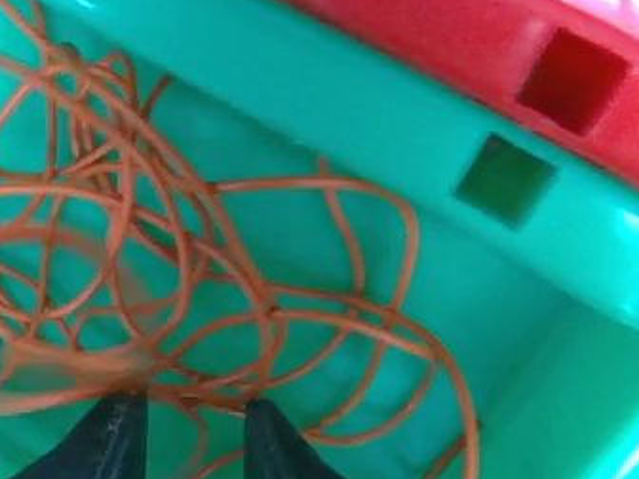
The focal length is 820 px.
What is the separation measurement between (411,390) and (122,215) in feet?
0.210

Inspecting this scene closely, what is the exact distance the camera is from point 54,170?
0.156 meters

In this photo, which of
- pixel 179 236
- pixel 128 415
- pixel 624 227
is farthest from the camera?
pixel 179 236

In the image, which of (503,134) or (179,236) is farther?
(179,236)

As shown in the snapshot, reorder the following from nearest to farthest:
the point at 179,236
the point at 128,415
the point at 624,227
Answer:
the point at 624,227 → the point at 128,415 → the point at 179,236

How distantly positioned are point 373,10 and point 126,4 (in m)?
0.023

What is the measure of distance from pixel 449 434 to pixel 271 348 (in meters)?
0.038

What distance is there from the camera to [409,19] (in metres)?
0.073

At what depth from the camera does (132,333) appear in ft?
0.519

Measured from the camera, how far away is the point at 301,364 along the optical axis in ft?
0.527

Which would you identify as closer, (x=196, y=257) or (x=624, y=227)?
(x=624, y=227)

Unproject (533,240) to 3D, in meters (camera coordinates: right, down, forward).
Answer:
(0.018, 0.000, 0.076)

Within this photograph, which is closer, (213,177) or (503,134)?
(503,134)

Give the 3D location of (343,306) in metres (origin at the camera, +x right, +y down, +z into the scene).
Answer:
(0.004, 0.013, 0.157)

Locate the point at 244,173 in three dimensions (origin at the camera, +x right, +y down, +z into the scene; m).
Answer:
(-0.015, -0.012, 0.156)

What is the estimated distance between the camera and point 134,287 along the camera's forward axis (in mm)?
159

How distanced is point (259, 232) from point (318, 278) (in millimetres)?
14

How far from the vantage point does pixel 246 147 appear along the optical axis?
0.505 feet

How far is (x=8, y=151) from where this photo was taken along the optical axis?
159mm

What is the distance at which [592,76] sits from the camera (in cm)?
7.2

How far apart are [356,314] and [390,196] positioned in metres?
0.024

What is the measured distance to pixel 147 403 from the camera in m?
0.154

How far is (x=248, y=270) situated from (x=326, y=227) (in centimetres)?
1.7
